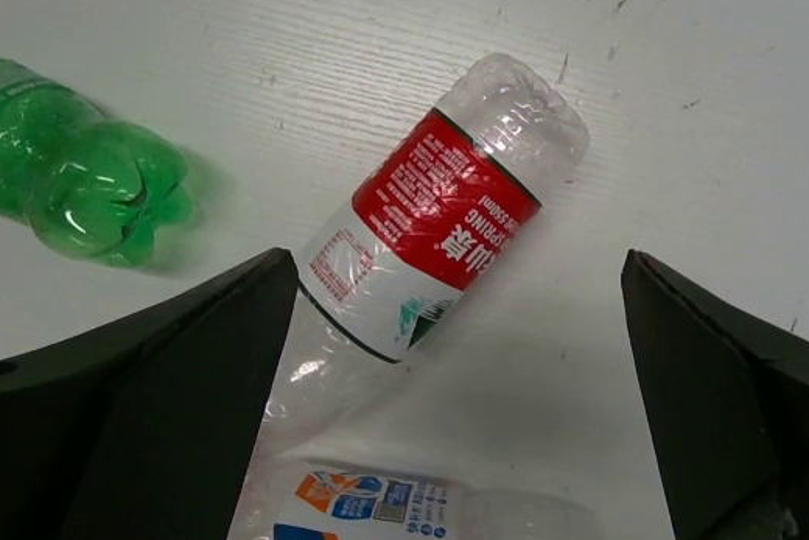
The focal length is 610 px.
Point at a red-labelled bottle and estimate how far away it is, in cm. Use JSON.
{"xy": [439, 217], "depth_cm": 23.6}
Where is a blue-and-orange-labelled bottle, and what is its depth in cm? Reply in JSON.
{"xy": [352, 523], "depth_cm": 24.1}
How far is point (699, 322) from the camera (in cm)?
10.0
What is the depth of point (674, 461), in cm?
11.2
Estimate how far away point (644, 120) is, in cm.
29.7
